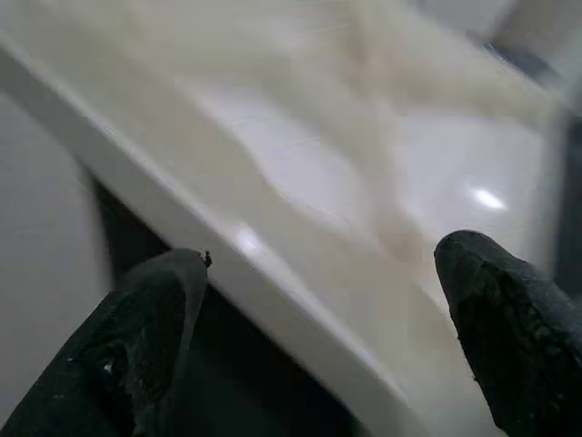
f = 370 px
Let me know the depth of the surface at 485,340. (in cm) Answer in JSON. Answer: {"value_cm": 7.5}
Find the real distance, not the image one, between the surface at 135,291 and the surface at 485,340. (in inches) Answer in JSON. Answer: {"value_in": 2.9}
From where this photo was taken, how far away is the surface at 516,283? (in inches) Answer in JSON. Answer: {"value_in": 2.7}
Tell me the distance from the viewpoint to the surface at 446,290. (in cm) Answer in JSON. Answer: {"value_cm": 9.5}
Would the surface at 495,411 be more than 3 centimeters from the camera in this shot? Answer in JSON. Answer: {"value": true}
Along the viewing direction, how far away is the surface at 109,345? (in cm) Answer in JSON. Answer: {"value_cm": 6.2}
